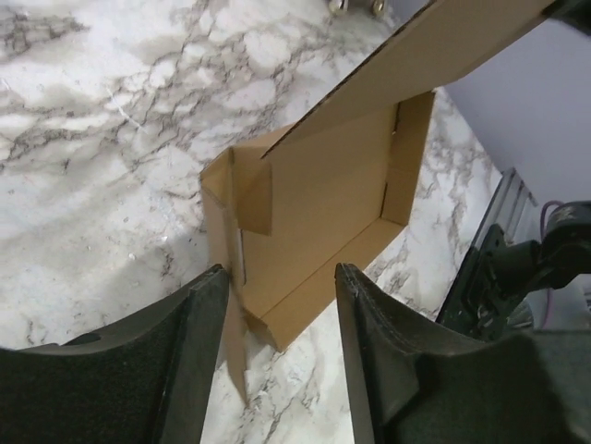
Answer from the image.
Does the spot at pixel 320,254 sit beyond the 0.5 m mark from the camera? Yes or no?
no

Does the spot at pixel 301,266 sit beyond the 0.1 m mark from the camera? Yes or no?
yes

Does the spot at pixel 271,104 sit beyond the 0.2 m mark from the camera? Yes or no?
yes

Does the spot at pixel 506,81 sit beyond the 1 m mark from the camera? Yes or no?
no

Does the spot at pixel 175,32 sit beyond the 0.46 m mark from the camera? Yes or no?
no

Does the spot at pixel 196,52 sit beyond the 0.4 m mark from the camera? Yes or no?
no

